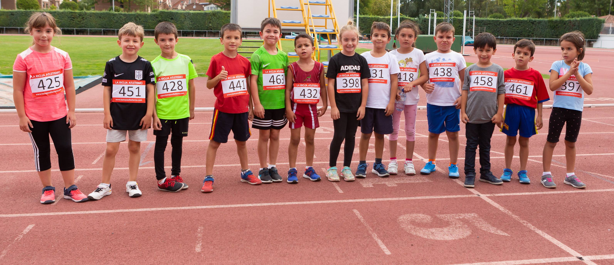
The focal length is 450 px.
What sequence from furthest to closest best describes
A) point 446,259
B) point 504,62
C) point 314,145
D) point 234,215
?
point 504,62
point 314,145
point 234,215
point 446,259

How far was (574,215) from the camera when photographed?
3951 millimetres

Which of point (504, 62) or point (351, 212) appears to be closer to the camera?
point (351, 212)

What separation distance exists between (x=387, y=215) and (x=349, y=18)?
298 cm

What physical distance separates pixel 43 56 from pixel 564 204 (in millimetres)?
4963

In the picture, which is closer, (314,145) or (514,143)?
(514,143)

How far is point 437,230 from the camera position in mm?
3627

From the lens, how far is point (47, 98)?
395cm

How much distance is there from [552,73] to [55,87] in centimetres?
484

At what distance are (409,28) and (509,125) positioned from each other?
151cm

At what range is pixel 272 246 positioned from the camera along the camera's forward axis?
3.29 meters

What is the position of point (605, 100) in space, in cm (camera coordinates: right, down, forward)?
(819, -89, 1228)

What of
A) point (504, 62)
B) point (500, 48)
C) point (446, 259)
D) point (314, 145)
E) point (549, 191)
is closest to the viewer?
point (446, 259)

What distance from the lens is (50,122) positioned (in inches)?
158

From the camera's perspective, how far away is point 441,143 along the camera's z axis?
696 centimetres

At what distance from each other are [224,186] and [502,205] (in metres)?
2.77

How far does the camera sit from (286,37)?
13.9 meters

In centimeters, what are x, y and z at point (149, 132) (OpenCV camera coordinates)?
(-267, 0, 757)

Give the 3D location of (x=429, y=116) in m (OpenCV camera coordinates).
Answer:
(1.43, -0.19, 5.21)

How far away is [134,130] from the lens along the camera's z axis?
4250 mm

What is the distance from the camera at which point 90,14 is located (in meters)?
46.0

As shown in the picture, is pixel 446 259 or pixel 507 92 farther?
pixel 507 92

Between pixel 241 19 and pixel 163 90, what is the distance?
9514mm
